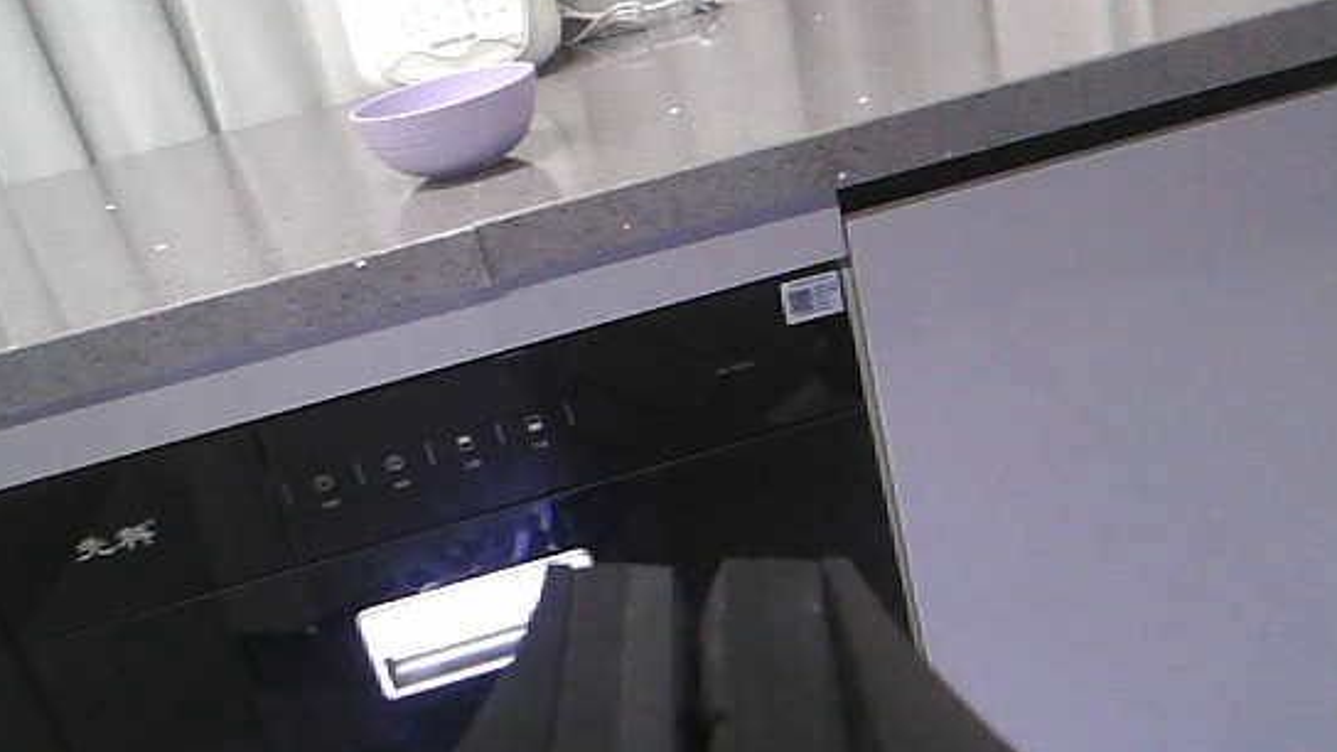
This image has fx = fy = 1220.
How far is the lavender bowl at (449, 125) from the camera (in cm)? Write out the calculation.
Real size ≈ 11.6 cm
Opposite edges: (371, 147), (535, 103)
Apparent size = √((535 − 371)² + (147 − 103)²) = 170 px
Depth = focal length × real size / apparent size = 1220 × 11.6 / 170 = 83.2 cm
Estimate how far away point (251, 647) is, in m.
0.836
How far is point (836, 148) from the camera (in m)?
0.762
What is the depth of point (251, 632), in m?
0.832
